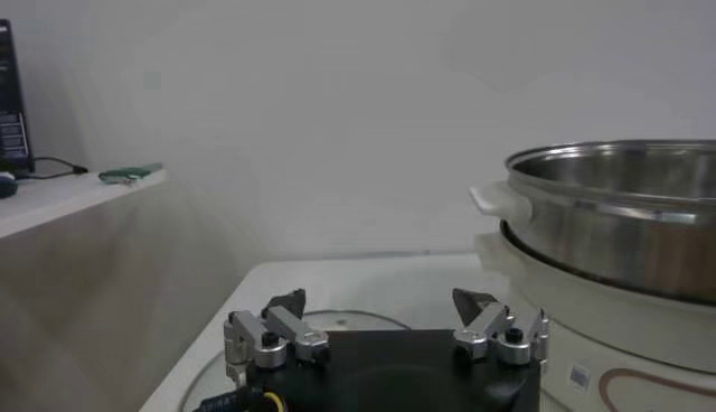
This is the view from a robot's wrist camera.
- sensor-to-pixel (56, 178) distance: 595 millimeters
- pixel (107, 118) distance to camera: 687 millimeters
- farther from lens, pixel (192, 92) or pixel (681, 353): pixel (192, 92)
- distance camera to pixel (163, 93): 667 millimeters
- depth to pixel (132, 61): 655 millimeters
- pixel (113, 291) z-depth: 792 millimeters
